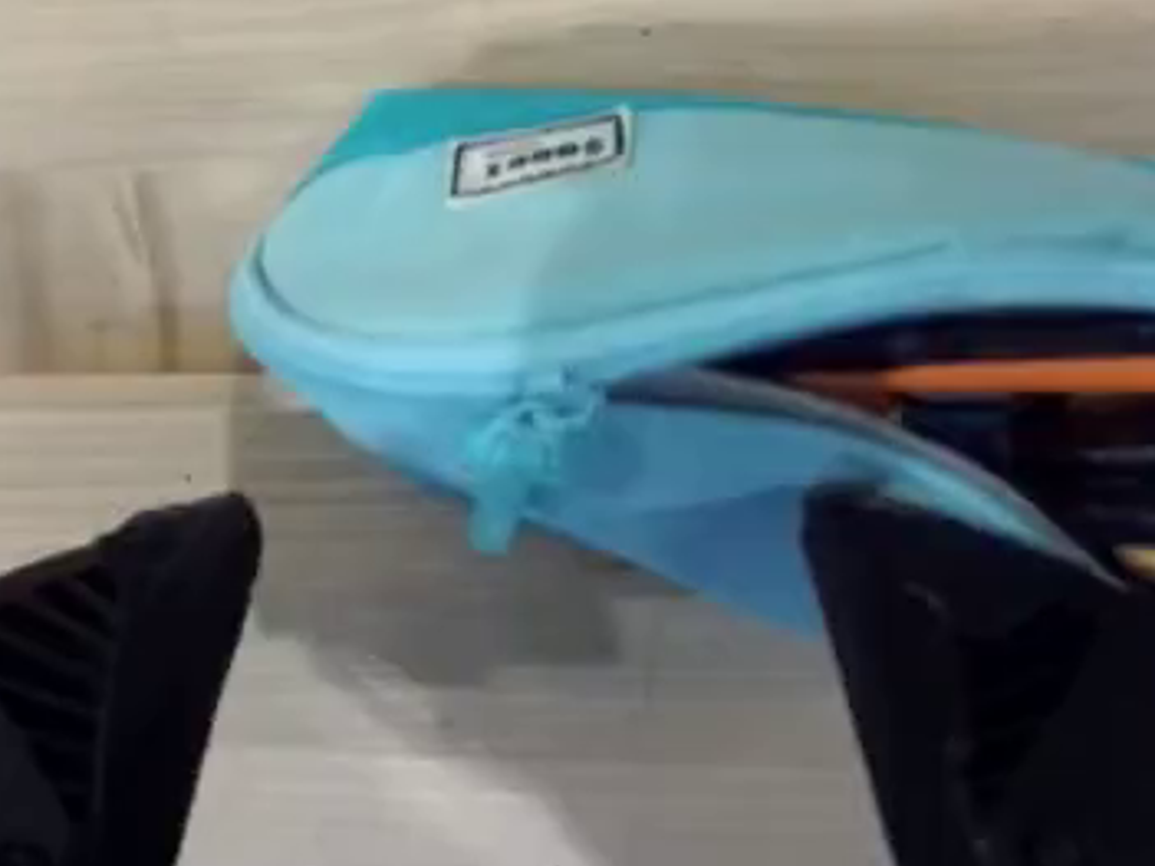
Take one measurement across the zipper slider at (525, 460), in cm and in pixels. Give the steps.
Real span ~ 1.6 cm
Endpoints: (480, 425), (555, 484)
Span in the image = sqrt((555 - 480)**2 + (484 - 425)**2) = 95 px
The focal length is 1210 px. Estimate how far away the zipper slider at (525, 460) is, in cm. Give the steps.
Distance from the camera = focal length * real span / span in the image = 1210 * 1.6 / 95 = 20.4 cm
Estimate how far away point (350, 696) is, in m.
0.288
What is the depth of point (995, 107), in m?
0.250
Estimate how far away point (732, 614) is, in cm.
27.5
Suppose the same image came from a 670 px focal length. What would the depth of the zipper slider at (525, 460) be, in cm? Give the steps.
Distance from the camera = focal length * real span / span in the image = 670 * 1.6 / 95 = 11.3 cm
